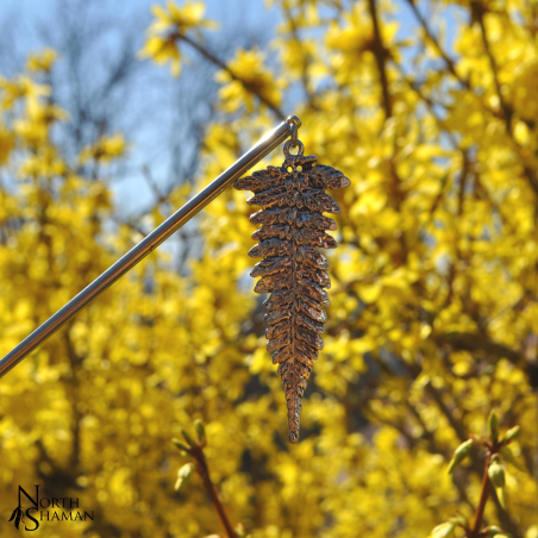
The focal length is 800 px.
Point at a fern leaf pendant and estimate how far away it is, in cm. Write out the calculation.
Location: (294, 262)
Opposite edges: (294, 440), (296, 141)
Apparent size = sqrt((296 - 294)**2 + (440 - 141)**2) = 299 px
Physical size ~ 6.1 cm
Distance from the camera = focal length * physical size / apparent size = 800 * 6.1 / 299 = 16.3 cm
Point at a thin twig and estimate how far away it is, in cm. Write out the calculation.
Location: (232, 75)
Opposite edges: (179, 35), (285, 117)
Apparent size = sqrt((285 - 179)**2 + (117 - 35)**2) = 134 px
Physical size ~ 4.5 cm
Distance from the camera = focal length * physical size / apparent size = 800 * 4.5 / 134 = 26.9 cm
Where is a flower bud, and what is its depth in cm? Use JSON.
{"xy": [460, 455], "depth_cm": 15.5}
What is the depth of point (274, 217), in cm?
16.3
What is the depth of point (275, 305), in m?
0.161
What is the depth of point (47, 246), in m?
0.336
